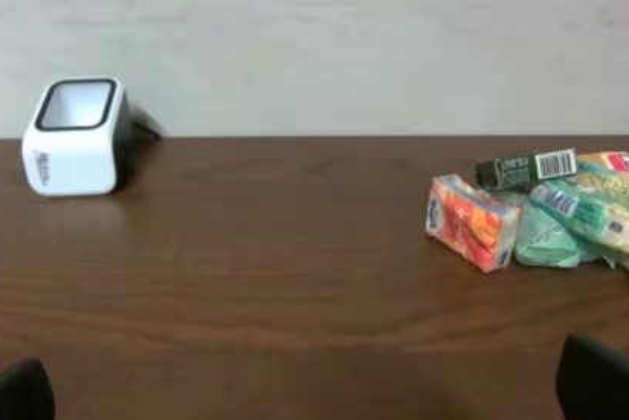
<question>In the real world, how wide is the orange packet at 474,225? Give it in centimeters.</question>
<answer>5.2 centimeters wide.</answer>
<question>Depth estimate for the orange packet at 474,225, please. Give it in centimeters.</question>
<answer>Estimated at 36.7 centimeters.</answer>
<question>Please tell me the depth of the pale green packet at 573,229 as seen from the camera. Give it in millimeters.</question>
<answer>362 millimeters, roughly.</answer>
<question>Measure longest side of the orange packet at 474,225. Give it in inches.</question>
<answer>Best guess, 2.9 inches.</answer>
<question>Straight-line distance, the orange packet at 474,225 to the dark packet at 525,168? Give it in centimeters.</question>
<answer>The distance is about 7.2 centimeters.</answer>
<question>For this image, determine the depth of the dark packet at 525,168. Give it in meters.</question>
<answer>0.392 meters, roughly.</answer>
